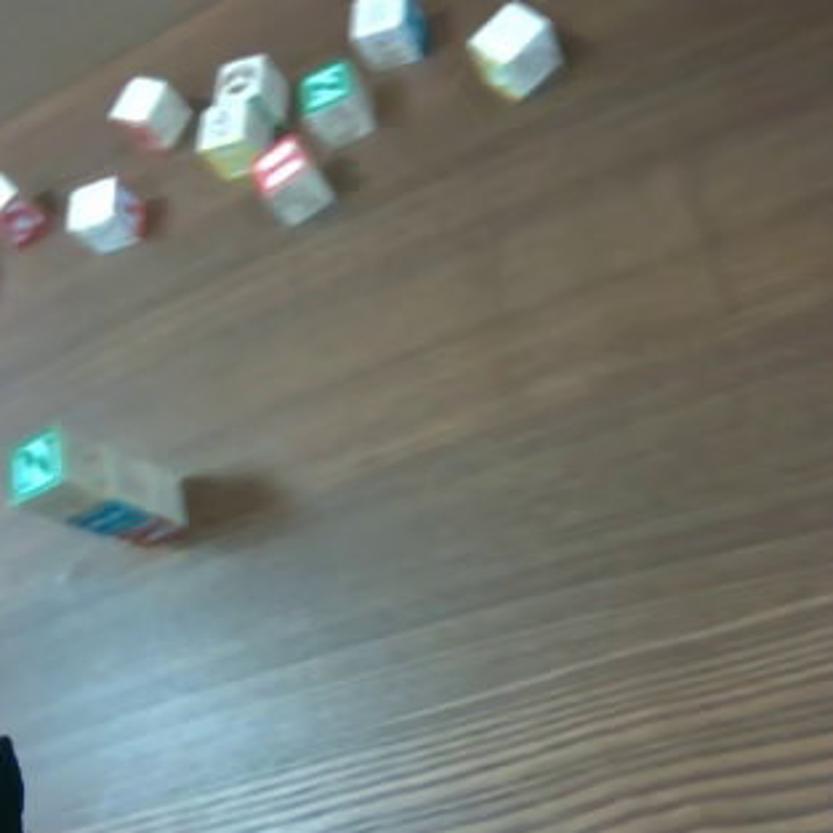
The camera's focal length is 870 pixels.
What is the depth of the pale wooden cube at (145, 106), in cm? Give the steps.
Physical size ≈ 4.3 cm
Opposite edges: (125, 87), (176, 137)
Size in pixels = √((176 − 125)² + (137 − 87)²) = 71 px
Depth = focal length × physical size / size in pixels = 870 × 4.3 / 71 = 52.7 cm
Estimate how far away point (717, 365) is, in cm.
37.8
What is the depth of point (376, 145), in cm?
49.6
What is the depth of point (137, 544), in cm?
45.4
